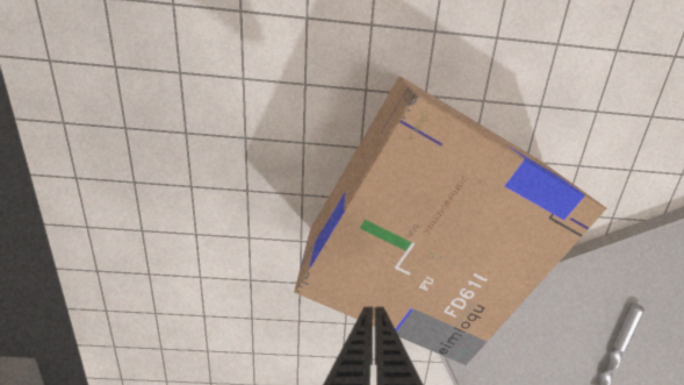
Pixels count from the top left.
For the drill bit, what's the left/right correction for the gripper? Give it in inches.
=> right: 8.0 inches
Estimate how far the tray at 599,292 sits to the left or right of the gripper tips. Give it in inches.
=> right: 7.1 inches
Camera-to-tray range? Give it in inches.
=> 11.3 inches
fingertips to the surface at 614,335 under 5 inches? True or false?
=> false
displacement to the box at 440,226, fingertip origin, gripper axes
Give it in inches.
=> right: 1.3 inches, up: 0.5 inches, forward: 1.8 inches
Which gripper-frame move puts the fingers right at the surface at 660,332? Give it in inches.
=> right: 9.5 inches, down: 5.2 inches, forward: 4.7 inches
In the wrist-mounted camera's picture, how far above or below the tool's aim does the drill bit appear? Give it in inches.
=> down: 5.3 inches
